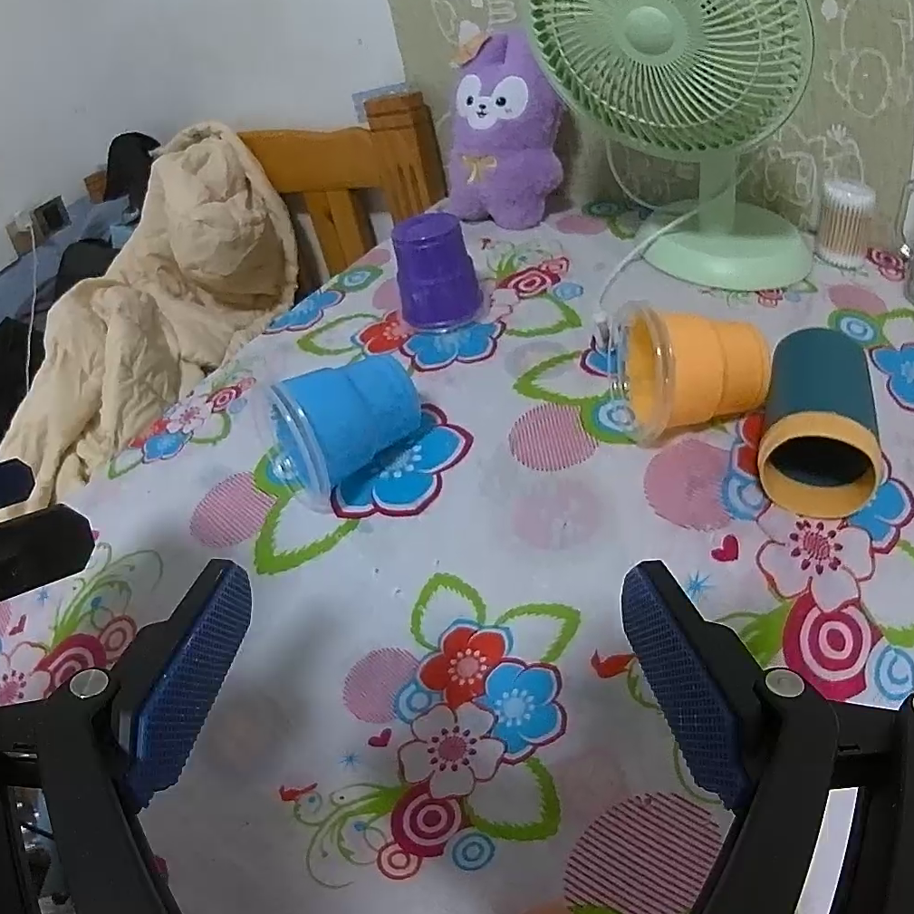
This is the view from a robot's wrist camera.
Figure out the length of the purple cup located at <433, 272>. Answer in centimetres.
9.2

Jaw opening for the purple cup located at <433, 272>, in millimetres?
58

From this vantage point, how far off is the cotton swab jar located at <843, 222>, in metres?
0.386

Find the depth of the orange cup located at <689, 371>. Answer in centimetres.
26.3

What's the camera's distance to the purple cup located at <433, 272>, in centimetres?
40.3

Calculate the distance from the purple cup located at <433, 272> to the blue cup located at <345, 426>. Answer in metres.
0.165

